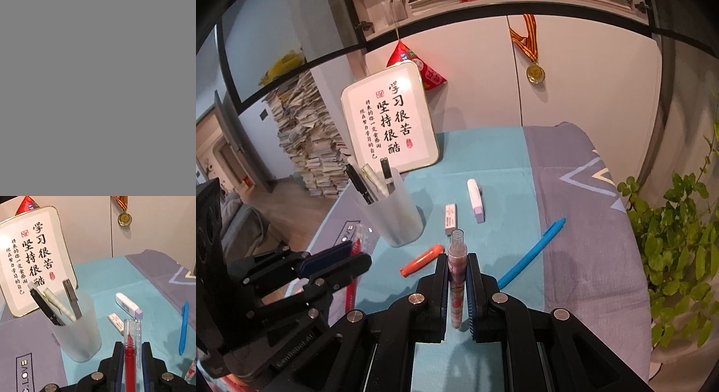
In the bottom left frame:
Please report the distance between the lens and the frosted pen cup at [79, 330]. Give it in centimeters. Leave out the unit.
19.2

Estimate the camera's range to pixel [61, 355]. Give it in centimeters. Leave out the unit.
25.2

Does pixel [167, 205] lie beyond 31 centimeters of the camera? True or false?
True

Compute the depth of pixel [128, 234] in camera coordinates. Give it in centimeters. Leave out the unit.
66.8

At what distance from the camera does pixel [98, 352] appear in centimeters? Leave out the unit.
24.8

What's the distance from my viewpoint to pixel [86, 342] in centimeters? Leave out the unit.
21.6

